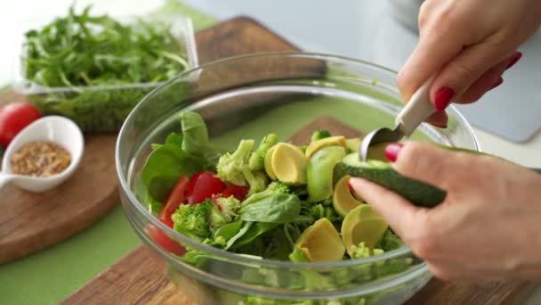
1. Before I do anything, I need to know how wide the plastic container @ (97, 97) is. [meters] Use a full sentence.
For the plastic container @ (97, 97), the width is 0.173 m.
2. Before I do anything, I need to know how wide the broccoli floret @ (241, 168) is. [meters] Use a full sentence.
The broccoli floret @ (241, 168) has a width of 0.035 m.
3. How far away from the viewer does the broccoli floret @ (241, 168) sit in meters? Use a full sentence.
The distance between the camera and the broccoli floret @ (241, 168) comes out to 0.868 m.
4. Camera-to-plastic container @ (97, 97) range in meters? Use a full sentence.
The plastic container @ (97, 97) has a depth from the camera of 1.071 m.
